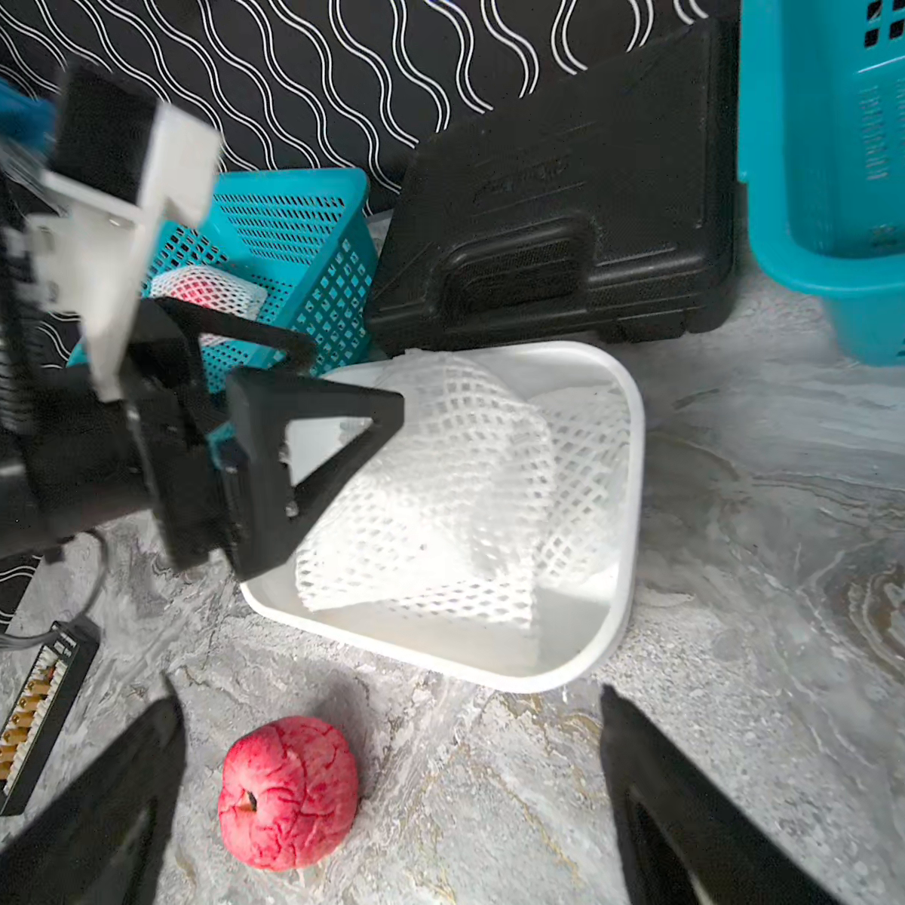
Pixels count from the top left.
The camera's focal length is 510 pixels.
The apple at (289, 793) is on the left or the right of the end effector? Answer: left
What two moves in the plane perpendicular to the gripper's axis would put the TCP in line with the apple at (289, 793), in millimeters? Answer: 56 to the left; 176 down
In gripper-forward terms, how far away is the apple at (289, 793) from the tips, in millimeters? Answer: 93
